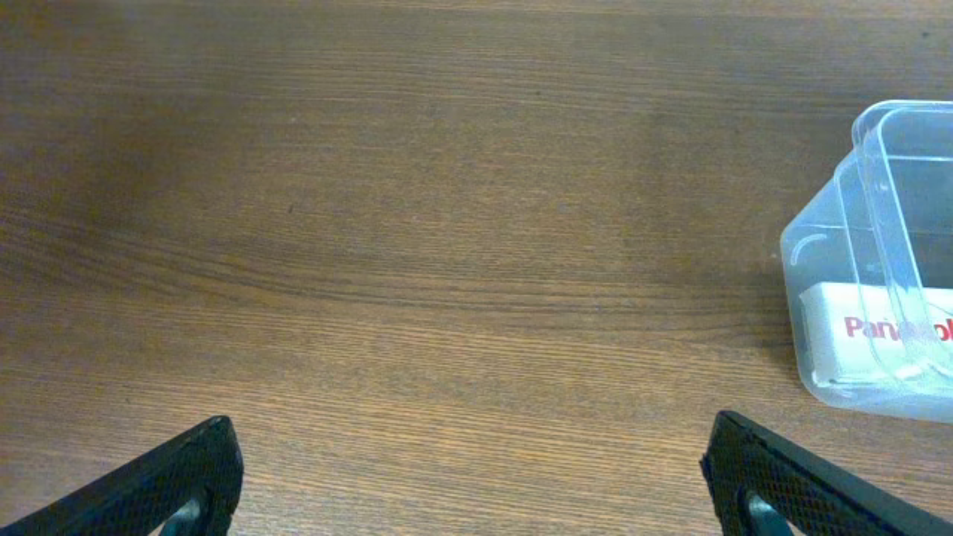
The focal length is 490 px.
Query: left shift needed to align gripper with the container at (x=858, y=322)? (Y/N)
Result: N
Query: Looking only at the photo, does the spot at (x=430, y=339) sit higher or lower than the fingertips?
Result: higher
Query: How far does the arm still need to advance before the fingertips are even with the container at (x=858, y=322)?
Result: ~143 millimetres
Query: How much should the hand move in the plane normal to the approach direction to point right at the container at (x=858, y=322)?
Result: 200 millimetres right and 63 millimetres down
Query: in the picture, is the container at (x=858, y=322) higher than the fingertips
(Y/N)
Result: Y
